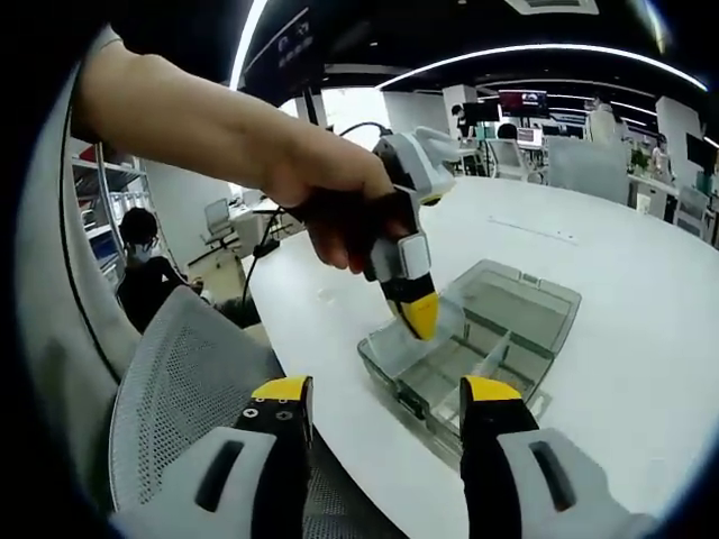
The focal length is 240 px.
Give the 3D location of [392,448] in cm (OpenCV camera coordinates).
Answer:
(1.3, 15.6, 16.9)

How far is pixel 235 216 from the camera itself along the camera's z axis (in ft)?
6.571

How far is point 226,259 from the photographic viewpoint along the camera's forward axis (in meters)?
3.274

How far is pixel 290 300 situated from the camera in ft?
1.363

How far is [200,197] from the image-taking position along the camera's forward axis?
10.359 ft

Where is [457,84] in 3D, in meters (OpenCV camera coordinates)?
(1.949, -4.630, 4.208)

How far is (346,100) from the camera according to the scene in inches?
158.13

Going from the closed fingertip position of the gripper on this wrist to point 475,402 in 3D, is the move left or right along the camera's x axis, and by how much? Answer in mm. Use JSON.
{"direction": "right", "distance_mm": 28}

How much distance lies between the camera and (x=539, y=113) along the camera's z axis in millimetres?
1780

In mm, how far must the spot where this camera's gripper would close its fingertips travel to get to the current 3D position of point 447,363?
138

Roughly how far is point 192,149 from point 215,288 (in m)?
3.050

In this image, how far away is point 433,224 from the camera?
0.615m

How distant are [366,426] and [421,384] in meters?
0.071

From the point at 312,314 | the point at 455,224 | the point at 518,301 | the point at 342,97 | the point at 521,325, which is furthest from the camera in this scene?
the point at 342,97

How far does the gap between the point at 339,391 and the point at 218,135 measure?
0.261 meters

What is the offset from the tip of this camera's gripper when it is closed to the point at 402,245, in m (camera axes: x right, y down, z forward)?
(0.006, -0.075, 0.040)

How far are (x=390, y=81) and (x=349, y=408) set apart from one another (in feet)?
18.563

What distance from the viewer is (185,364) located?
161 mm

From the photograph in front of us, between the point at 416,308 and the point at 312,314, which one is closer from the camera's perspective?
the point at 416,308

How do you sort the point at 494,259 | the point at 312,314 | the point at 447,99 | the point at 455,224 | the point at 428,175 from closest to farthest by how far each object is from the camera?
the point at 428,175 < the point at 312,314 < the point at 494,259 < the point at 455,224 < the point at 447,99

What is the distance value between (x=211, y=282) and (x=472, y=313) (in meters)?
3.343

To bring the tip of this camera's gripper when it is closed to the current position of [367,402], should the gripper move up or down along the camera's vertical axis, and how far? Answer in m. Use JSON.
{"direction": "down", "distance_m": 0.077}

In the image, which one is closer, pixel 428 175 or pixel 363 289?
pixel 428 175

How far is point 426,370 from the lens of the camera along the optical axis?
23.9 centimetres

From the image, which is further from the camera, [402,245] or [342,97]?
[342,97]

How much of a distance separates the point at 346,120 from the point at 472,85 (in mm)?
3312

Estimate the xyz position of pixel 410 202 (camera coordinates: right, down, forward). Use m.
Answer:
(0.024, -0.052, 0.168)
